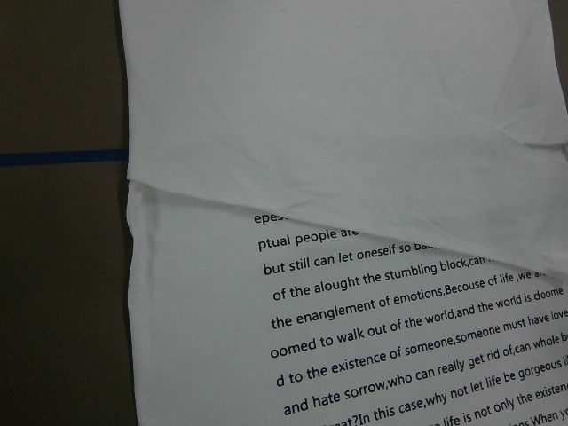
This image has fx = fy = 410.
point (548, 406) z-depth (centimeters) = 38.9
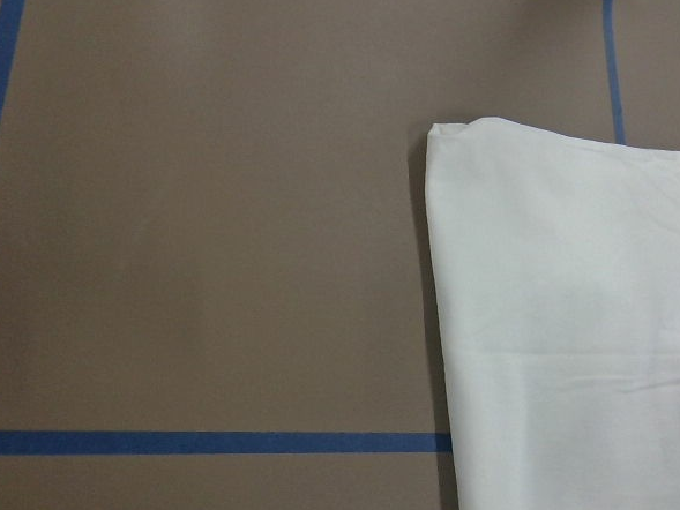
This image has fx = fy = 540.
point (259, 494) z-depth (centimeters) = 24.7
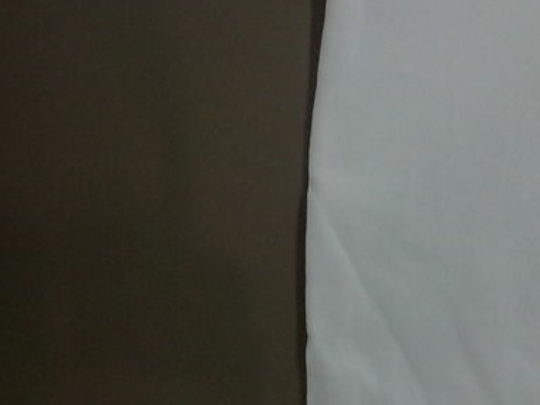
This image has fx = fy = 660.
point (242, 159) z-depth (centimeters) = 21.6
